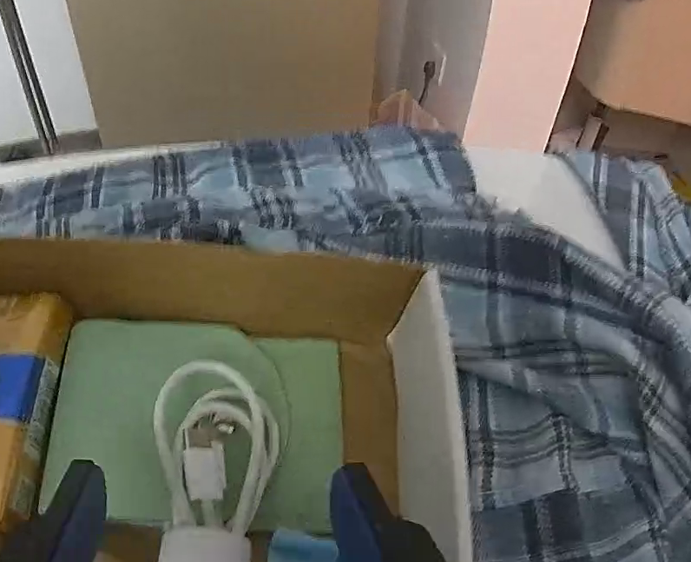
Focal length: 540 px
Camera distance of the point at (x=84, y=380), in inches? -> Somewhere near 6.2 in.
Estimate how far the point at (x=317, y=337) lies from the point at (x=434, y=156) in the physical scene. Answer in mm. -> That's roughly 141 mm.
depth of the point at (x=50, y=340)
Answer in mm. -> Estimated at 159 mm.
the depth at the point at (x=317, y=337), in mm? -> Looks like 192 mm.
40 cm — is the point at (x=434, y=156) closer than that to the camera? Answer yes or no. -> yes
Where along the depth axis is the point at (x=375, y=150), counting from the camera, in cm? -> Looks like 28.2 cm.
